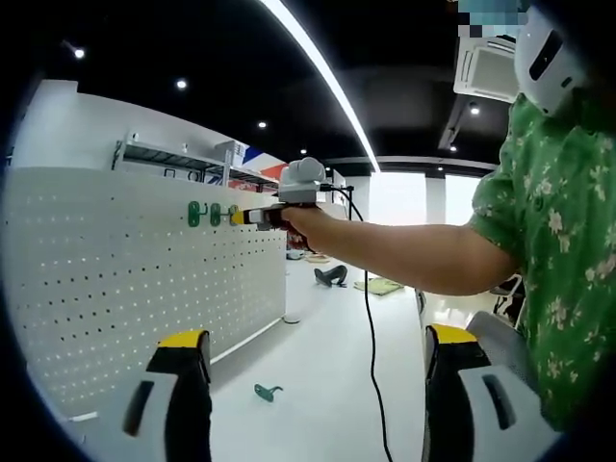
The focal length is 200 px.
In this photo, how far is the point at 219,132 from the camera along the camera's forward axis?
2.998m

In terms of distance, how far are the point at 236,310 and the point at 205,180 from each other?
3.015 m

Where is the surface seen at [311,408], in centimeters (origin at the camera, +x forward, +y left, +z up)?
(25.0, 0.6, -29.0)

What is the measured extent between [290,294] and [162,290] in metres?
0.619

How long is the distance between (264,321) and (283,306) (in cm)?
10.2

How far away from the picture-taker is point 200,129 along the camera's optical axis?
2545 mm

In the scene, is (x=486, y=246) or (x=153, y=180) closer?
(x=486, y=246)

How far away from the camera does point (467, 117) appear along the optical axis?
242.9 cm

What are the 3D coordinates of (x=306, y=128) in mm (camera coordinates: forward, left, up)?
(3754, 169, 2201)

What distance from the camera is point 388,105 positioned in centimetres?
268.6

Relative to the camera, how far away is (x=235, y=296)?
1.369 ft

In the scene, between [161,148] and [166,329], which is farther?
[161,148]

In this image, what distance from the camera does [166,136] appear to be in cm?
201.4

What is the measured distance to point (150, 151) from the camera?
152.0 cm

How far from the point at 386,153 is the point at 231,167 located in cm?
389.1

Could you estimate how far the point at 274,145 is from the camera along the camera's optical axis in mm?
4395

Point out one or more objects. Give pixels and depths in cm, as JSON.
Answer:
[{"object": "white bench", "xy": [317, 385], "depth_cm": 31.3}]

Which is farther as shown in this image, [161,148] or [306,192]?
[161,148]
